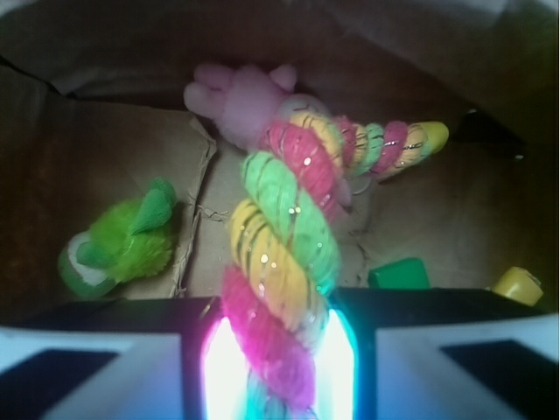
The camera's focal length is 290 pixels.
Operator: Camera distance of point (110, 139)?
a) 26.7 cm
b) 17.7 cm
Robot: b
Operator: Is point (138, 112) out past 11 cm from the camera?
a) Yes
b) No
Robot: a
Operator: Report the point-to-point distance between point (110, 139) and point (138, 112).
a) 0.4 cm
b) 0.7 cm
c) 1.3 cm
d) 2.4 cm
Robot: d
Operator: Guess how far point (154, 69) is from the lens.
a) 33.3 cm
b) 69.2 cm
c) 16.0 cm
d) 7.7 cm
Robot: c
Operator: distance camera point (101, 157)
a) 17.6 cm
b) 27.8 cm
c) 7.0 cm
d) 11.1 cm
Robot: a
